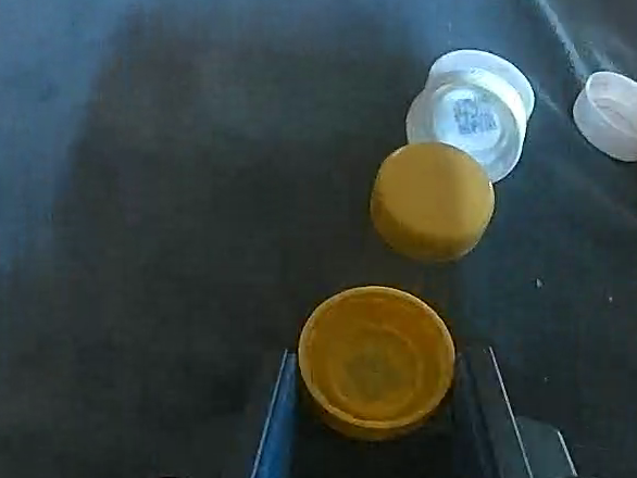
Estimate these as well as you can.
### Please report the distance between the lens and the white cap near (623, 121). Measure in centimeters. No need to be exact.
About 19cm.

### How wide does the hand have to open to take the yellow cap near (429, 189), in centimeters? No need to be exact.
About 3cm, judging by the image.

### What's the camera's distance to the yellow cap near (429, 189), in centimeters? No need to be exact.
Around 16cm.

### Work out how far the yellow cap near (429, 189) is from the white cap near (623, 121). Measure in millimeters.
72mm

